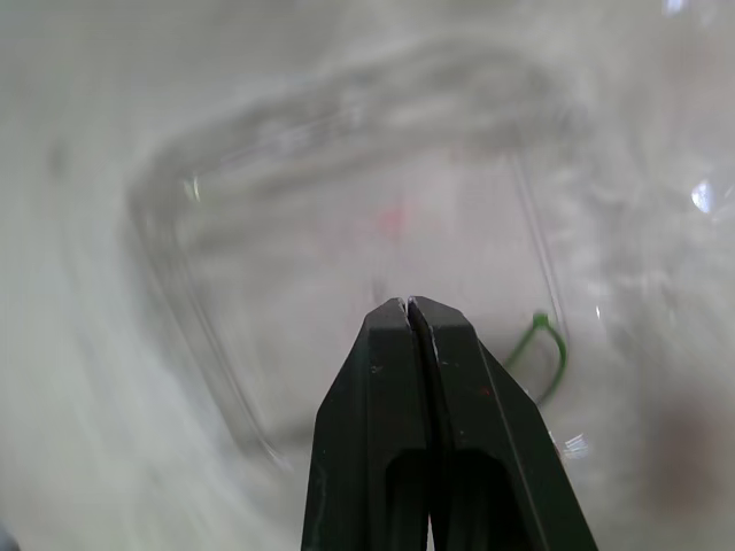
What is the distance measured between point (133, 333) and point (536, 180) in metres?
0.134

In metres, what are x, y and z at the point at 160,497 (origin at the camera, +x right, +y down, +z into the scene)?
(-0.073, 0.076, 0.152)

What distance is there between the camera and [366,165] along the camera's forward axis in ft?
0.437

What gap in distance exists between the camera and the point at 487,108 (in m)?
0.128

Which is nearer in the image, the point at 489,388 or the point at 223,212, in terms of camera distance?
the point at 489,388

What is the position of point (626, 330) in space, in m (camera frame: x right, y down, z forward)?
(0.078, 0.017, 0.137)

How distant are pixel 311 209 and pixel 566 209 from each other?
0.077 meters

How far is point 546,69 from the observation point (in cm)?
12.4

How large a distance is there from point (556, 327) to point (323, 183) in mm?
85

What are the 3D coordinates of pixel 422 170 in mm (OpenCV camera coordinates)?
(15, -31, 133)

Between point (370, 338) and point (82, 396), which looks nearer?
point (370, 338)

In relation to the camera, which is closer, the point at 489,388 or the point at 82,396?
the point at 489,388

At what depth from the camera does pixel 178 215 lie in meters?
0.136

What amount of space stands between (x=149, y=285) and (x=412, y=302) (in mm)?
92

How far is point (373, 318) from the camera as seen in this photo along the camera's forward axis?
8.3 cm

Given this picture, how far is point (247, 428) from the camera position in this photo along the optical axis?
0.149 m

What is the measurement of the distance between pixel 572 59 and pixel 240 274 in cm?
11.5

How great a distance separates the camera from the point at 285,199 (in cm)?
13.5

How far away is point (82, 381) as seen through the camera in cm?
14.6

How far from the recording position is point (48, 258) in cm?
13.5

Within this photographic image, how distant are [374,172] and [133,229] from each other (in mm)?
76
